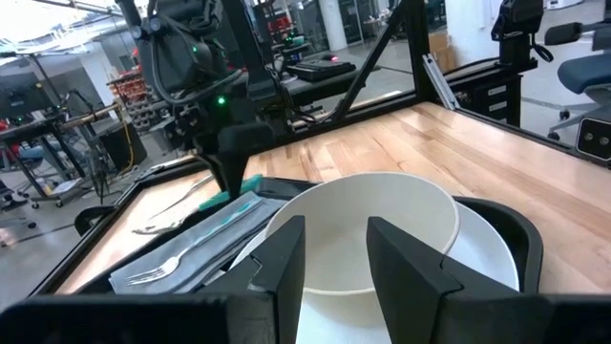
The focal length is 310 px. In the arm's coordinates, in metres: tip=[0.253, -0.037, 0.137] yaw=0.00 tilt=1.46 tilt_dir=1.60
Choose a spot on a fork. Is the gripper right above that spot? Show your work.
Fork: at (171, 265)
Going straight down, the gripper lands: below the picture
Error right in the picture ≈ -0.243 m
Error up in the picture ≈ 0.218 m
Picture right, in the arm's axes = (cos(yaw), sin(yaw)) = (cos(0.00), sin(0.00)) = (1.000, 0.000)
Picture up, in the arm's axes = (-sin(yaw), cos(yaw)) = (0.000, 1.000)
Move = error right × picture right + error up × picture up = -0.243 × (1.000, 0.000) + 0.218 × (0.000, 1.000) = (-0.243, 0.218) m
Goal = tip + move = (0.253, -0.037) + (-0.243, 0.218) = (0.010, 0.181) m
Length of the move = √((-0.243)² + 0.218²) = 0.326 m
Lined up (within 0.02 m)? 0.326 ≥ 0.02, so no
